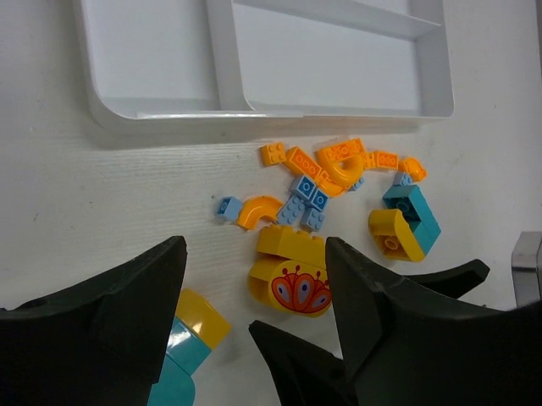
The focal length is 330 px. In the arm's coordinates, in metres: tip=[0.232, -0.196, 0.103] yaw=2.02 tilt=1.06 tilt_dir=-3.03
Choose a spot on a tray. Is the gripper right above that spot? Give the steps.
Tray: at (229, 59)
Spot straight below the gripper: (190, 240)
Error right in the image ≈ 0.015 m
Error up in the image ≈ 0.123 m
Image right, in the arm's axes = (cos(yaw), sin(yaw)) = (cos(2.02), sin(2.02)) = (-0.434, 0.901)
Image up, in the arm's axes = (-sin(yaw), cos(yaw)) = (-0.901, -0.434)
Move = error right · image right + error up · image up = 0.015 · (-0.434, 0.901) + 0.123 · (-0.901, -0.434) = (-0.117, -0.040) m
Target = tip + move = (0.232, -0.196) + (-0.117, -0.040) = (0.115, -0.236) m
Distance to move = √((-0.117)² + (-0.040)²) = 0.124 m
Lined up (within 0.02 m)? 0.124 ≥ 0.02, so no
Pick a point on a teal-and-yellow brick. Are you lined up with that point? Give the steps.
Teal-and-yellow brick: at (187, 339)
Spot straight below the gripper: (190, 240)
Error right in the image ≈ -0.010 m
Error up in the image ≈ -0.061 m
Image right, in the arm's axes = (cos(yaw), sin(yaw)) = (cos(2.02), sin(2.02)) = (-0.434, 0.901)
Image up, in the arm's axes = (-sin(yaw), cos(yaw)) = (-0.901, -0.434)
Move = error right · image right + error up · image up = -0.010 · (-0.434, 0.901) + (-0.061) · (-0.901, -0.434) = (0.059, 0.017) m
Target = tip + move = (0.232, -0.196) + (0.059, 0.017) = (0.291, -0.179) m
Distance to move = √(0.059² + 0.017²) = 0.061 m
Lined up (within 0.02 m)? 0.061 ≥ 0.02, so no
